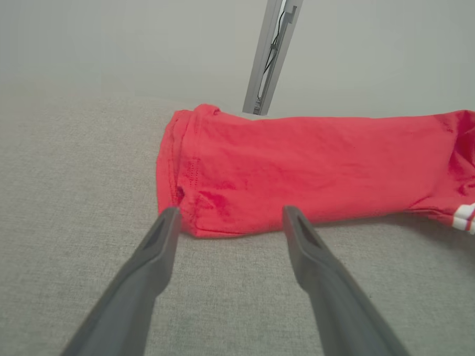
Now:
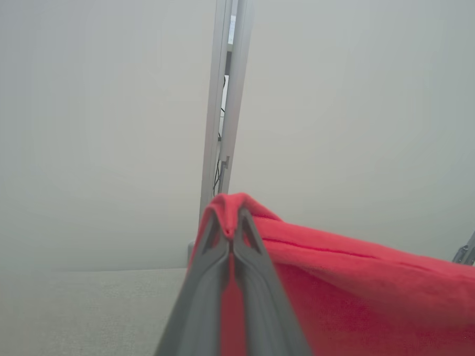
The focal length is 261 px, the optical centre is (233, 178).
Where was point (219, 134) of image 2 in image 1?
out of view
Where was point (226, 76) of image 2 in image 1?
out of view
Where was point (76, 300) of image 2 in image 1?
[137, 109]
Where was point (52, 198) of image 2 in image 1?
[108, 54]
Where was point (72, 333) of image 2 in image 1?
[135, 125]
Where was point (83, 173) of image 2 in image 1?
[138, 27]
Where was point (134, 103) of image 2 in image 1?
out of view
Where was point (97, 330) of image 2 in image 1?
[158, 127]
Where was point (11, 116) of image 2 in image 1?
out of view
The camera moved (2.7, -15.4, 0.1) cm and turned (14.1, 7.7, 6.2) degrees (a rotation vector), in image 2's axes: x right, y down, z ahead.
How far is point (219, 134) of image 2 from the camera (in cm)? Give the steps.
Same point in image 1: out of view, so can't triangulate
Depth ≈ 63.2 cm
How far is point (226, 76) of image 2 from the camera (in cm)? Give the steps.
Same point in image 1: out of view, so can't triangulate
Depth ≈ 57.6 cm
